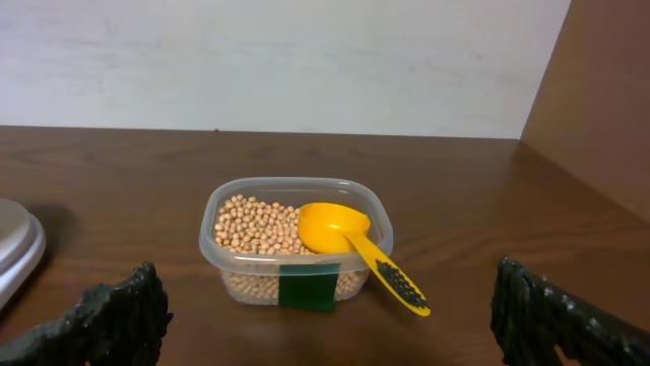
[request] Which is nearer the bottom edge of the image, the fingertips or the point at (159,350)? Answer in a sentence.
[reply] The point at (159,350) is nearer the bottom of the image than the fingertips.
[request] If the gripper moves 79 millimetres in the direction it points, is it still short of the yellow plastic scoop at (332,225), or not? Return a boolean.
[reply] true
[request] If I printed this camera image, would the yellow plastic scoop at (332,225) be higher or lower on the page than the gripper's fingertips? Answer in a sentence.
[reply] In the camera image, the yellow plastic scoop at (332,225) appears higher than the gripper's fingertips.
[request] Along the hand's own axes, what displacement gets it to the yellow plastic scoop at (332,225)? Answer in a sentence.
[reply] Measured from the fingertips in gripper coordinates, the yellow plastic scoop at (332,225) lies 8 millimetres right, 83 millimetres down and 174 millimetres forward.
